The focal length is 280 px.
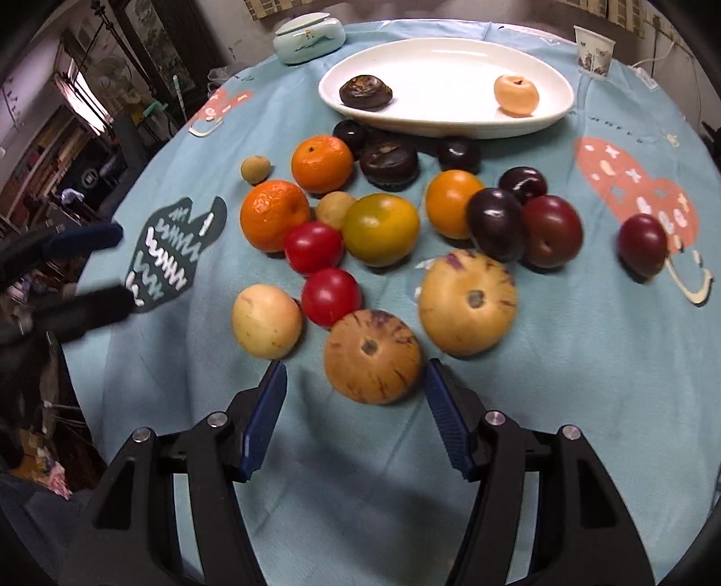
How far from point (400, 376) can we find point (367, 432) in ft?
0.13

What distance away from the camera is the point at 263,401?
88mm

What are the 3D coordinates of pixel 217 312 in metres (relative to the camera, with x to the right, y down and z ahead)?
(-0.094, 0.012, 0.170)

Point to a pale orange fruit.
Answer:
[516,95]

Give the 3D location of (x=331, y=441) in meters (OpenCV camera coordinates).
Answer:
(-0.012, 0.071, 0.121)

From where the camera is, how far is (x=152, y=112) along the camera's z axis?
3.511ft

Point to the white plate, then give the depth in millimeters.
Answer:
(451, 122), 144 millimeters

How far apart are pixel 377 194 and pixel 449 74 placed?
0.770 feet

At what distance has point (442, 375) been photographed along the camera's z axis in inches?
3.93

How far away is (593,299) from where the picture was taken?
0.11m

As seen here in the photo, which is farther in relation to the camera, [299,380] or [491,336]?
[299,380]

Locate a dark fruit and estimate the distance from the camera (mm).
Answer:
(365, 93), 197 mm

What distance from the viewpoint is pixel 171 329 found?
17.8cm

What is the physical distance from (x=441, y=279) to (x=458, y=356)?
0.04 metres

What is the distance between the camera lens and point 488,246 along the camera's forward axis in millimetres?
110

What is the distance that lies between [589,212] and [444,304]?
138 mm

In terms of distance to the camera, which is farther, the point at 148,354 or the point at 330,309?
the point at 148,354

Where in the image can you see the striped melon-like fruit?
(373, 356)

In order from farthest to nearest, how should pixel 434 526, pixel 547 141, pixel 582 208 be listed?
1. pixel 547 141
2. pixel 582 208
3. pixel 434 526

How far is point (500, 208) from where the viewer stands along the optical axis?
0.342 ft

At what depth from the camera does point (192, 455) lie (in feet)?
0.18
